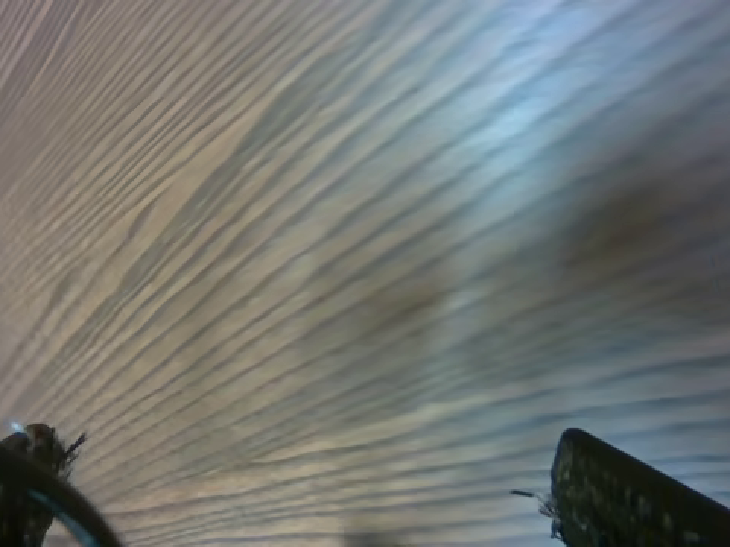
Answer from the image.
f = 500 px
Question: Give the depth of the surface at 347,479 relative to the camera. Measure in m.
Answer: About 0.19 meters from the camera.

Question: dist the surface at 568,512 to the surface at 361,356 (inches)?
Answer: My estimate is 4 inches.

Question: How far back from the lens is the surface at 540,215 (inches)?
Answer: It's about 6 inches away.

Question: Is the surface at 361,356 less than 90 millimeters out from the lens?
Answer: No

